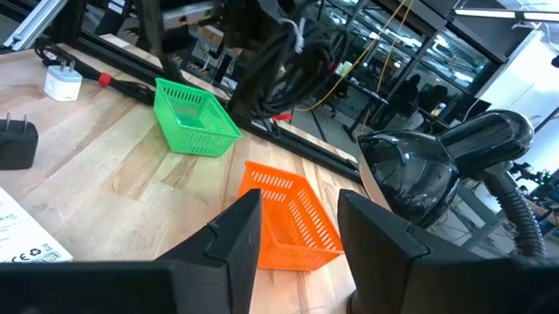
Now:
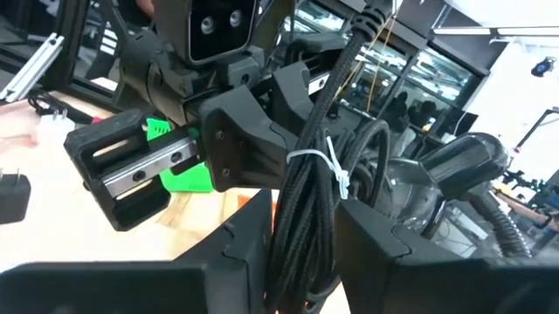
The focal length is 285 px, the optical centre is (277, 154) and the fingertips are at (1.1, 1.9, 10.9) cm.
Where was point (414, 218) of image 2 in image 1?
[424, 195]
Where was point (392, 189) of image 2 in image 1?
[405, 163]
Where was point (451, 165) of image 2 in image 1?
[468, 143]
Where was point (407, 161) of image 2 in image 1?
[422, 135]
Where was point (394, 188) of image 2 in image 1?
[407, 163]
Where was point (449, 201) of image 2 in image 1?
[463, 180]
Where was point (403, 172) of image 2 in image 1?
[418, 146]
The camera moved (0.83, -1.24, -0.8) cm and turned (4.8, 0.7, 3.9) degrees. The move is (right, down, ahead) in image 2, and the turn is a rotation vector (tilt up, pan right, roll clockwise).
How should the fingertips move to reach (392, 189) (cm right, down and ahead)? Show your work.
Match in image 1: (405, 163)
Lens distortion: small
Corrected for the turn = (405, 163) rotated by (-4.8, -0.7, -3.9) degrees = (403, 178)
Parallax in x = 403 - 392 = 11 px
Pixels from centre = 403 - 277 = 126 px
Depth = (focal length * move right - pixels from centre * move ahead) / parallax = (285 * 0.83 - 126 * (-0.8)) / 11 = (236.55 - (-100.8)) / 11 = 337.35 / 11 = 30.7 cm
Right of the camera = (x - centre x) * depth / focal length = (392 - 277) * 30.7 / 285 = 12.4 cm
Down from the camera = (y - centre y) * depth / focal length = (189 - 154) * 30.7 / 285 = 3.8 cm
Offset = (right, down, depth) - fingertips = (12.4, 3.8, 30.7) - (1.1, 1.9, 10.9) = (11.3, 1.9, 19.8) cm
Between the fingers? no
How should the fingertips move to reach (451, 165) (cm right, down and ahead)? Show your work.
Match in image 1: (468, 143)
Lens distortion: small, but the point shifts too little to triangulate reliably
Depth by eye ~ 29.2 cm
Right of the camera = (x - centre x) * depth / focal length = (451 - 277) * 29.2 / 285 = 17.8 cm
Down from the camera = (y - centre y) * depth / focal length = (165 - 154) * 29.2 / 285 = 1.1 cm
Offset = (right, down, depth) - fingertips = (17.8, 1.1, 29.2) - (1.1, 1.9, 10.9) = (16.7, -0.8, 18.3) cm
Between the fingers? no
